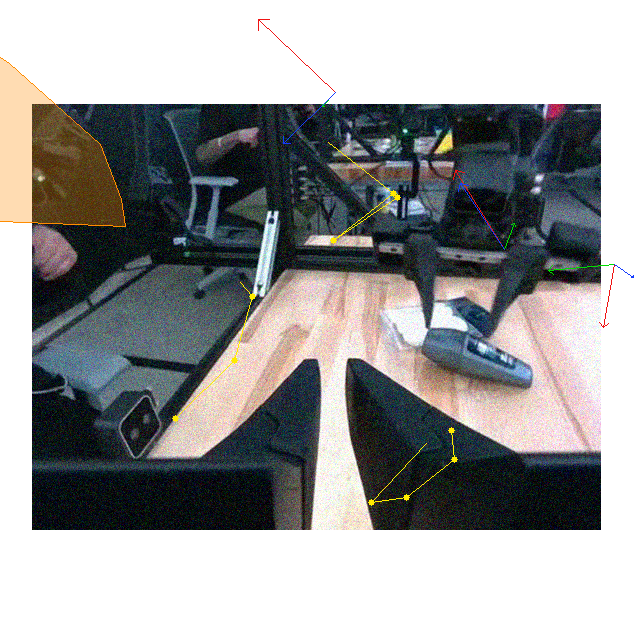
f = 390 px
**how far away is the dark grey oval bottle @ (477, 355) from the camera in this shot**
I'd say 1.3 feet.

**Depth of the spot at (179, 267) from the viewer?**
Depth: 9.5 feet.

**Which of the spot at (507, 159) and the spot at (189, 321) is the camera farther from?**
The spot at (189, 321) is farther.

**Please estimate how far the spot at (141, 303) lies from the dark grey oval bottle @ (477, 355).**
Roughly 7.9 feet.

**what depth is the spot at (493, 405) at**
1.3 feet, roughly.

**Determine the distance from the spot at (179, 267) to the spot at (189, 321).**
Roughly 2.9 feet in a straight line.

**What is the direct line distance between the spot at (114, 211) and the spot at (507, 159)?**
Straight line: 9.9 feet.

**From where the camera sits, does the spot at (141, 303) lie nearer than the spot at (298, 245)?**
Nope.

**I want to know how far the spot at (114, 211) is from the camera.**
I'd say 9.1 feet.

